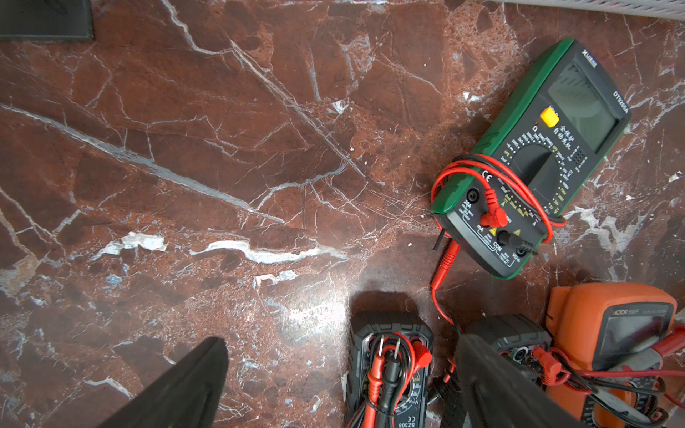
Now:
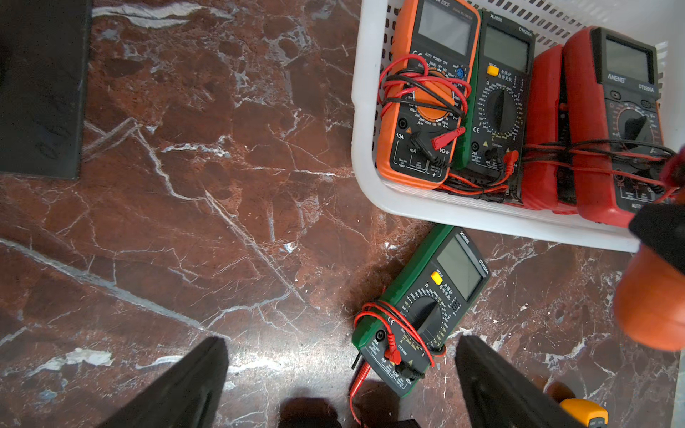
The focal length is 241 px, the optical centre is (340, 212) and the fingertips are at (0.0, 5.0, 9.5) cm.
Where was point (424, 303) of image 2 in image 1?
[531, 155]
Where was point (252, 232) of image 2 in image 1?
[291, 90]
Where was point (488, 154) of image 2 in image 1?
out of view
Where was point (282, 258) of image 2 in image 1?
[332, 121]
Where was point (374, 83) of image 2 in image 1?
out of view
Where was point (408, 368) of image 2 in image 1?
[516, 237]
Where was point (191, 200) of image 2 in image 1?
[217, 55]
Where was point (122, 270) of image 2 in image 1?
[158, 144]
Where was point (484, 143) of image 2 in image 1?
out of view
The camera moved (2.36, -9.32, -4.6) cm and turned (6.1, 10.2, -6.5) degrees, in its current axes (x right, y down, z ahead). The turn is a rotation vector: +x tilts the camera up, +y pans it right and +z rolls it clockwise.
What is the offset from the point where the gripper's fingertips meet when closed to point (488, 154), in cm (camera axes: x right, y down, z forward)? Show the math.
Same point in image 1: out of view, so can't triangulate
Depth: about 25.8 cm
Right of the camera: about 15.9 cm
Down from the camera: about -5.9 cm
Offset = (right, down, depth) - fingertips = (15.9, -5.9, 25.8) - (0.0, 5.0, 9.5) = (15.9, -10.9, 16.3) cm
Would the fingertips close on that exact spot? no
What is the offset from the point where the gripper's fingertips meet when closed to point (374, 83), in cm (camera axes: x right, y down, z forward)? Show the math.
Same point in image 1: out of view, so can't triangulate
Depth: about 15.2 cm
Right of the camera: about 2.1 cm
Down from the camera: about -7.6 cm
Offset = (right, down, depth) - fingertips = (2.1, -7.6, 15.2) - (0.0, 5.0, 9.5) = (2.1, -12.6, 5.7) cm
Would the fingertips close on that exact spot? no
